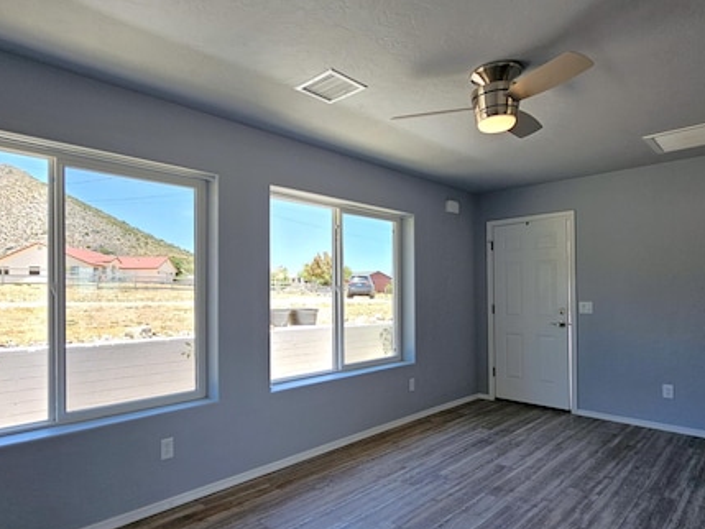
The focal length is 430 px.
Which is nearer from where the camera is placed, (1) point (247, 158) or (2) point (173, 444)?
(2) point (173, 444)

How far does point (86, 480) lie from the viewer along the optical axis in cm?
218

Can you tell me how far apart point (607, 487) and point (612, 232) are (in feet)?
8.52

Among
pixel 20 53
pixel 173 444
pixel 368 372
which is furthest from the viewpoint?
pixel 368 372

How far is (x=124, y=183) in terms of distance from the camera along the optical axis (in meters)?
2.61

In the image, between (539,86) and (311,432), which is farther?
(311,432)

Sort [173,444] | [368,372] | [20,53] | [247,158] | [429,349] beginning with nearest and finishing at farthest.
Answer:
[20,53]
[173,444]
[247,158]
[368,372]
[429,349]

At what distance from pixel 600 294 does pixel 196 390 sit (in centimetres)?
405

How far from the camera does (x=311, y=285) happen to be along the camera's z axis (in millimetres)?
3666

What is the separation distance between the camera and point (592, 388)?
15.1ft

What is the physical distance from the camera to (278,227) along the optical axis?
3417 mm

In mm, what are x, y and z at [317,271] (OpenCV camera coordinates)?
(-317, 75, 3733)

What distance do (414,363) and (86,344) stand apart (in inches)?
120

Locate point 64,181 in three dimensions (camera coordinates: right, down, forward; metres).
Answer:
(-1.63, -0.46, 2.36)

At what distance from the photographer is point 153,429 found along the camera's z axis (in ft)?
8.07

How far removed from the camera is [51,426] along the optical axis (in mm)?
2190

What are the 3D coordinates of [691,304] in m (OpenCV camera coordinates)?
(3.06, 0.38, 4.16)

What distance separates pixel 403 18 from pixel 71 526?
2993 millimetres

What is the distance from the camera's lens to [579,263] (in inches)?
187

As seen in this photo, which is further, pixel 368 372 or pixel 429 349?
pixel 429 349

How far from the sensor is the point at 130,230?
2.63m

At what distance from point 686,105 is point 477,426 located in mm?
3017

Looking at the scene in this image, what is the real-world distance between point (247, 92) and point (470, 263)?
3661mm
